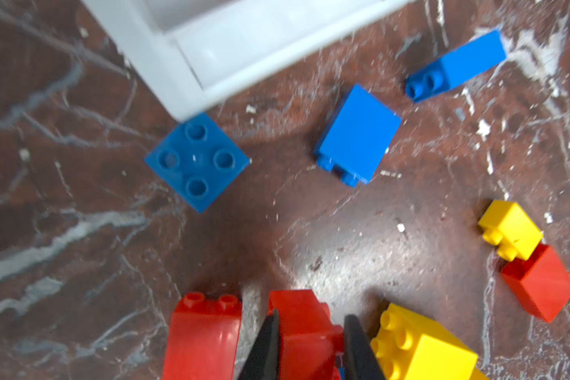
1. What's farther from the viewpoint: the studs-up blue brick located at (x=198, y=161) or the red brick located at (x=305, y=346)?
Checking the studs-up blue brick located at (x=198, y=161) against the red brick located at (x=305, y=346), the farther from the camera turns out to be the studs-up blue brick.
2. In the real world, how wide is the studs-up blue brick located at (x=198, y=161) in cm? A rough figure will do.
A grasp on the studs-up blue brick located at (x=198, y=161) requires a jaw opening of about 3 cm.
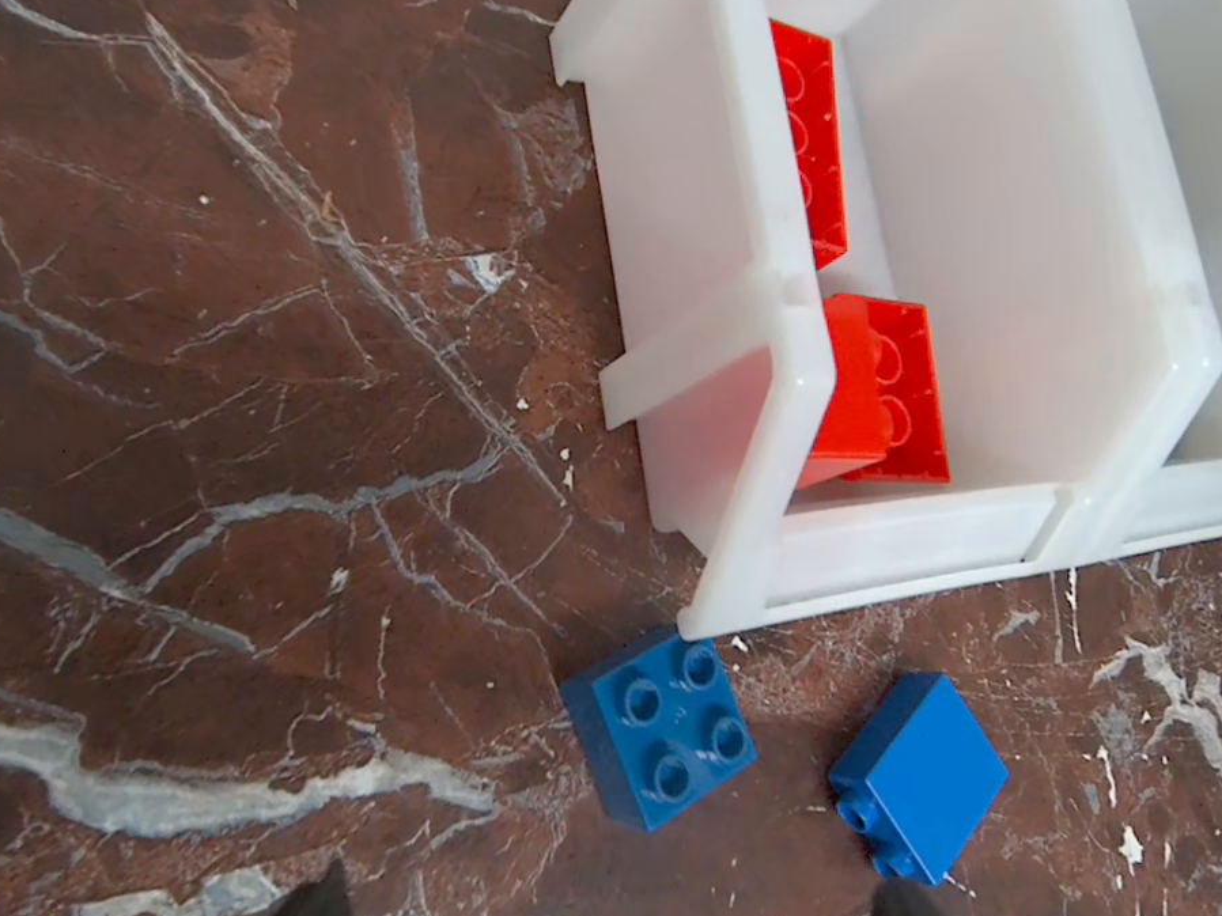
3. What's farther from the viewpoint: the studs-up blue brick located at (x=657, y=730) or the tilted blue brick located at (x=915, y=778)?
Checking the studs-up blue brick located at (x=657, y=730) against the tilted blue brick located at (x=915, y=778), the farther from the camera turns out to be the tilted blue brick.
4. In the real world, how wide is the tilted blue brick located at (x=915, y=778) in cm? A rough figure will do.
A grasp on the tilted blue brick located at (x=915, y=778) requires a jaw opening of about 4 cm.
